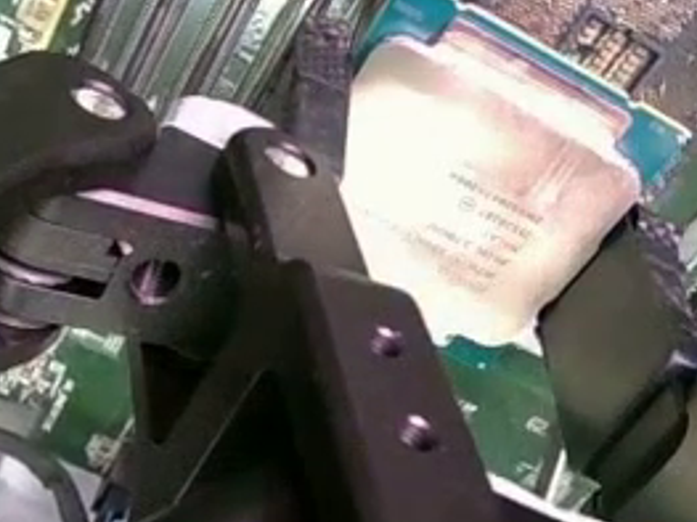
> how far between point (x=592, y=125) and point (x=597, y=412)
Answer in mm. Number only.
38
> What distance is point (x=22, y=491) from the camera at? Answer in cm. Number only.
27.3
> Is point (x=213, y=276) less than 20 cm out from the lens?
Yep
